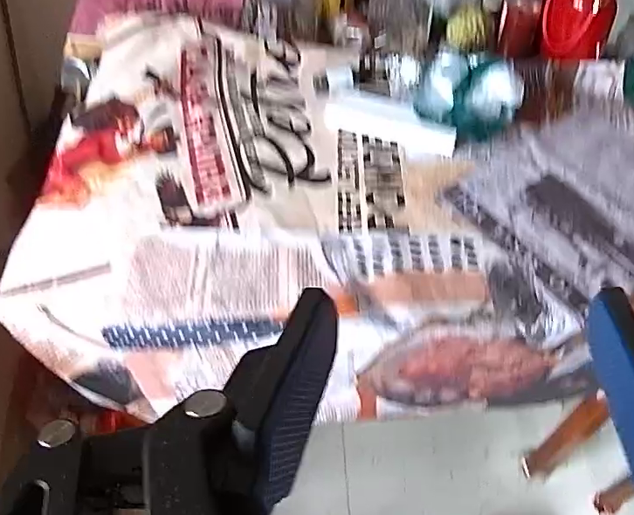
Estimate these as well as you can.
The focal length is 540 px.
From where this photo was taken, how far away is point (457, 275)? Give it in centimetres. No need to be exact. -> The depth of point (457, 275) is 49 centimetres.
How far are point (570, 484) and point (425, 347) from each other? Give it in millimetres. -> The estimated distance from point (425, 347) to point (570, 484) is 822 millimetres.
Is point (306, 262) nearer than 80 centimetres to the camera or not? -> Yes.
